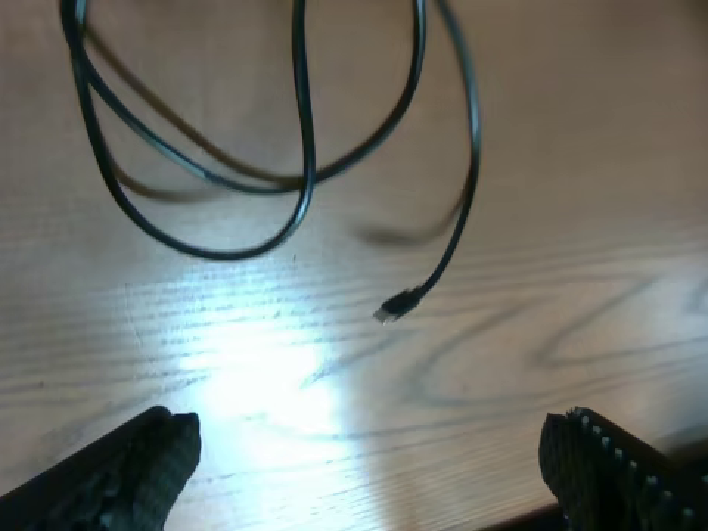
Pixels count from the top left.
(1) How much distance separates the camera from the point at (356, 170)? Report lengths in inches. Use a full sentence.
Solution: The distance between the lens and the point at (356, 170) is 9.6in.
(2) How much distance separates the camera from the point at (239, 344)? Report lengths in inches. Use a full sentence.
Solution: The distance between the lens and the point at (239, 344) is 10.2in.
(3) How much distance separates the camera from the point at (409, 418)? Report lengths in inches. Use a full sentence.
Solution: The distance between the lens and the point at (409, 418) is 12.3in.
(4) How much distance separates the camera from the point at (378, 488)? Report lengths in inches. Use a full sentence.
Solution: The distance between the lens and the point at (378, 488) is 12.9in.
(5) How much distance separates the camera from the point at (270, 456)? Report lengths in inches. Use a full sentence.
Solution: The distance between the lens and the point at (270, 456) is 11.5in.
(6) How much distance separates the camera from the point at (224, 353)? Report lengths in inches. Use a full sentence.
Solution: The distance between the lens and the point at (224, 353) is 10.2in.
